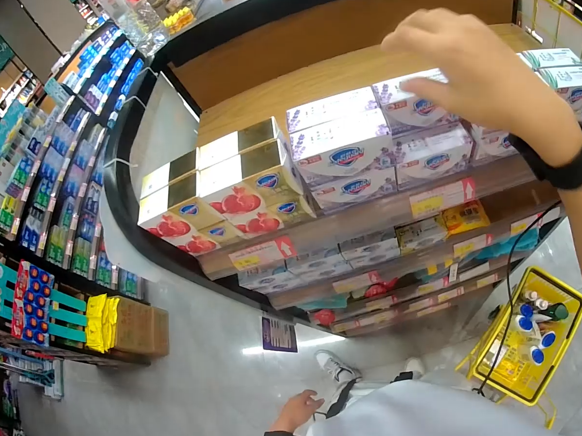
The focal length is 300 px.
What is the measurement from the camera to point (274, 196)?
330mm

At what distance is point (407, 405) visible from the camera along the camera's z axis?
1.052 ft

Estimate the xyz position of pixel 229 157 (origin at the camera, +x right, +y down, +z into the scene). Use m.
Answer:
(-0.067, -0.065, 0.316)

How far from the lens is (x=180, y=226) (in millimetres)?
355

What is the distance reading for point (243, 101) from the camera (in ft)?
1.83

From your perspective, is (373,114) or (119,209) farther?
(119,209)

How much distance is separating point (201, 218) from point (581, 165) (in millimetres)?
386

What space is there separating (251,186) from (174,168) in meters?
0.12

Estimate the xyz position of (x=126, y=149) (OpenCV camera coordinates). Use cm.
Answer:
(-21.9, -8.9, 34.3)

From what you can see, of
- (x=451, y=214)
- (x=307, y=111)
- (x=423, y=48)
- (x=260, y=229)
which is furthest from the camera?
(x=451, y=214)

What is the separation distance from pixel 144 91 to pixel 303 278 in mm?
442

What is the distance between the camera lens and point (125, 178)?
33.6 cm

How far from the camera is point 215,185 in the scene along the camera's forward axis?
1.010 ft

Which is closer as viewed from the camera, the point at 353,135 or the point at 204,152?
the point at 353,135

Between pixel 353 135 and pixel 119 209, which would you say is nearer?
pixel 353 135

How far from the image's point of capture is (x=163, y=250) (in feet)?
1.28

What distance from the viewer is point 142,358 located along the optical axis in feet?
5.53

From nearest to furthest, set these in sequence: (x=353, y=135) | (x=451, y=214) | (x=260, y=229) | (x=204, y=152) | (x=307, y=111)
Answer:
1. (x=353, y=135)
2. (x=307, y=111)
3. (x=204, y=152)
4. (x=260, y=229)
5. (x=451, y=214)

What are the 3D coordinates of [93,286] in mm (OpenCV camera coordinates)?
(-1240, 408, 1521)

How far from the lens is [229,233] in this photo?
15.17 inches

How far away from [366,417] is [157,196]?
41.0 cm

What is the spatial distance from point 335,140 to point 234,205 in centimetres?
13.1

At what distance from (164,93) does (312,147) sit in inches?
15.72
